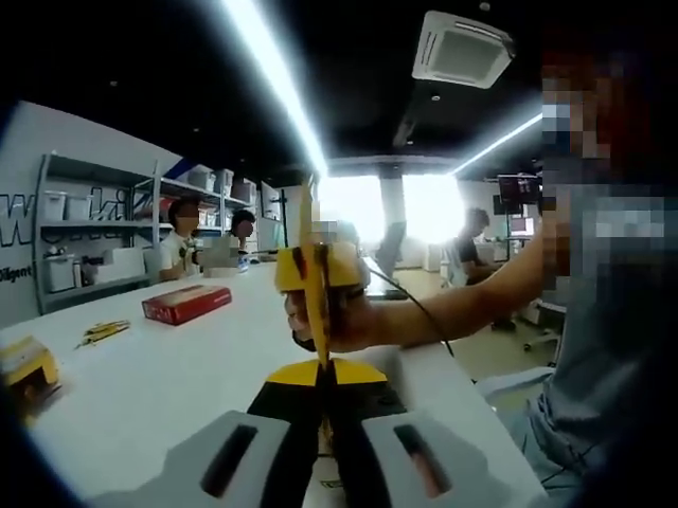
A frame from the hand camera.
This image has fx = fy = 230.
more distant of the point at (518, 276) / the point at (264, 79): the point at (264, 79)
camera depth of the point at (216, 328): 0.413 m
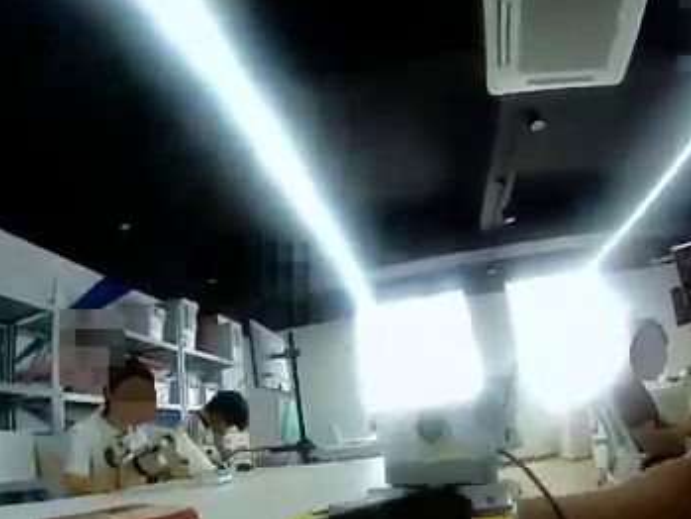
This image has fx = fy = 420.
more distant of the point at (404, 96) / the point at (343, 363): the point at (343, 363)
camera depth of the point at (448, 234): 4.646 m
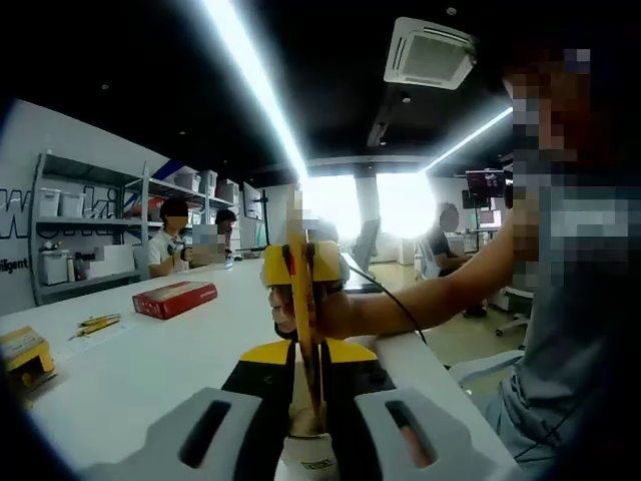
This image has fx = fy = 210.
more distant of the red box located at (174, 298) / the point at (230, 178): the point at (230, 178)
camera depth of the point at (418, 112): 2.750 m
